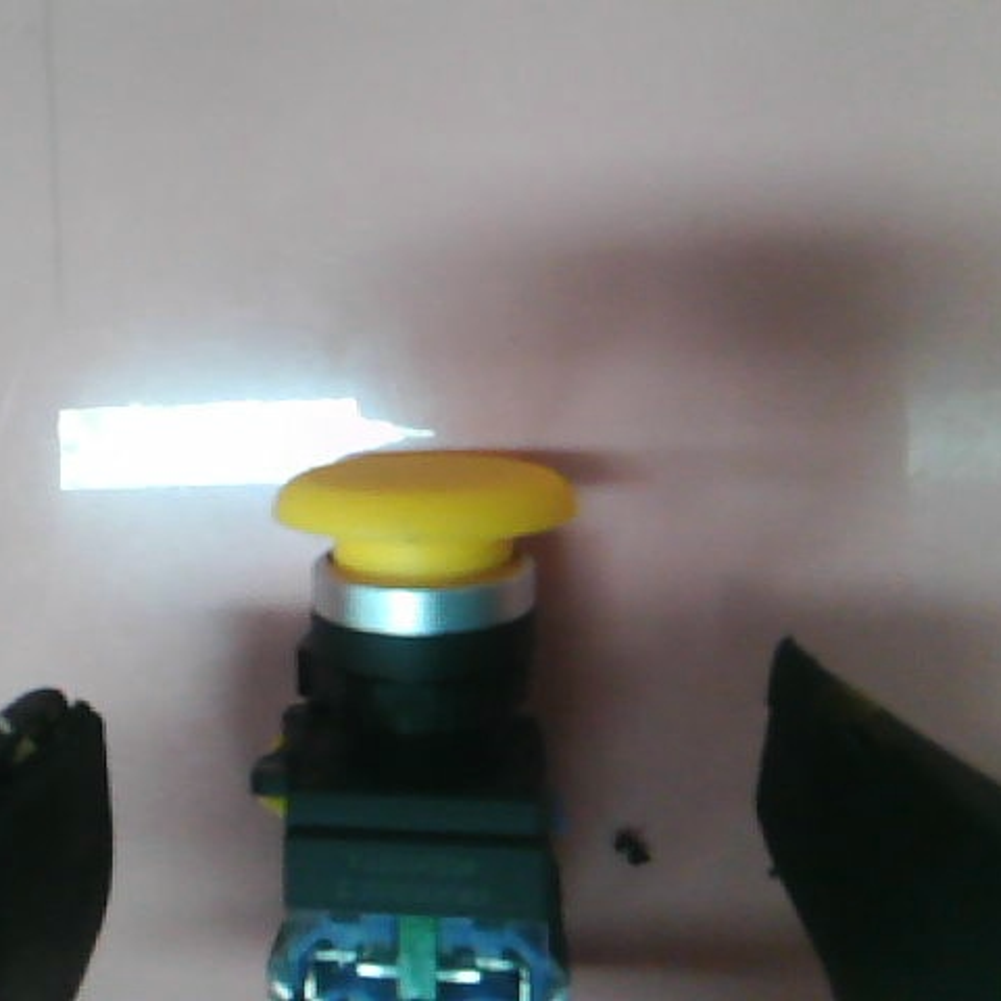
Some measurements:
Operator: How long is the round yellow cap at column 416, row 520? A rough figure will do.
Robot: 4 centimeters
